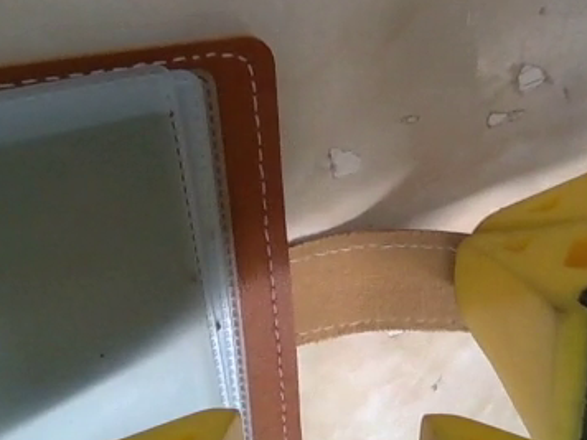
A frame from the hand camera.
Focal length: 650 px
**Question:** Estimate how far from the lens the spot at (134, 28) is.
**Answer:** 98 millimetres, roughly.

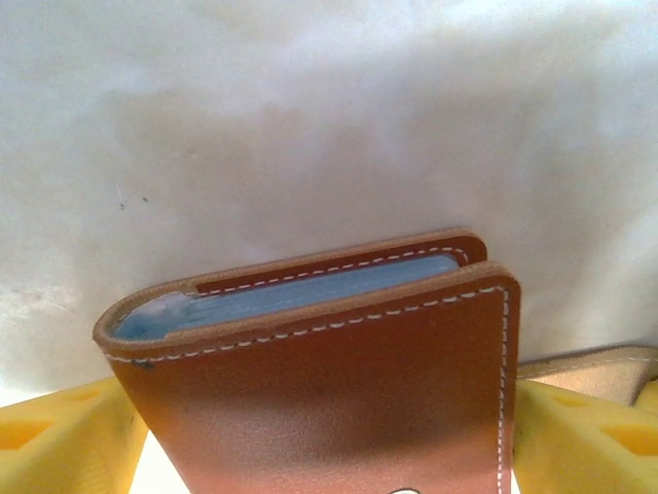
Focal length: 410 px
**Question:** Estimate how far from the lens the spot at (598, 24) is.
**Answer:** 64 millimetres, roughly.

